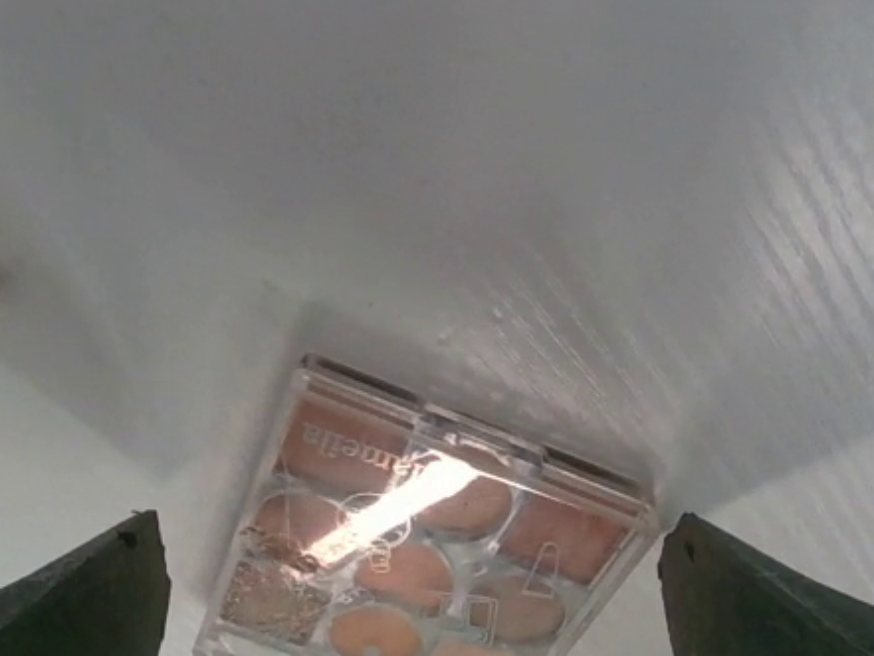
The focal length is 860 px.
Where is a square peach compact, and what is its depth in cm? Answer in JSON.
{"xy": [437, 547], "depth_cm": 15.0}
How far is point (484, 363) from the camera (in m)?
0.14
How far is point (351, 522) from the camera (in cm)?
15.1
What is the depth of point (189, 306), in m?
0.14
